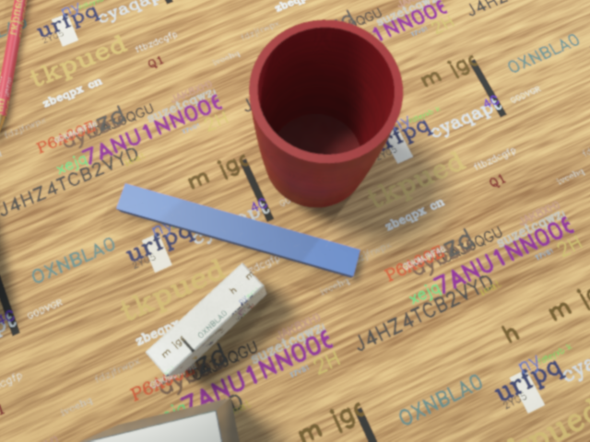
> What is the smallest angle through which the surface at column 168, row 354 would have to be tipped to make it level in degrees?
about 0 deg
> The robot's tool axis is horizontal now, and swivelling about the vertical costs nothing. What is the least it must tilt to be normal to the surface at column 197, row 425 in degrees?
about 90 deg
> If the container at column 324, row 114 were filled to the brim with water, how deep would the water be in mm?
about 98 millimeters
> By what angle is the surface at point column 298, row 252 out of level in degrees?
about 0 deg
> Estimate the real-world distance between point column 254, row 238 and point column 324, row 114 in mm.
about 85 millimeters
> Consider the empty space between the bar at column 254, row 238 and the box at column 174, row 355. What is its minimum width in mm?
about 14 millimeters
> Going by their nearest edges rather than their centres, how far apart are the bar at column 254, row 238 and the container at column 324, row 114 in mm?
about 16 millimeters
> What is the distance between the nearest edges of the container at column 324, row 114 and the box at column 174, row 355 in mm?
about 46 millimeters
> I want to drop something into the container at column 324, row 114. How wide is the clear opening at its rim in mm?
about 59 millimeters
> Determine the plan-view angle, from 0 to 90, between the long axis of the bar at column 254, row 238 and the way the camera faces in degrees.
about 78 deg
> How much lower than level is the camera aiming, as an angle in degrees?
about 79 deg
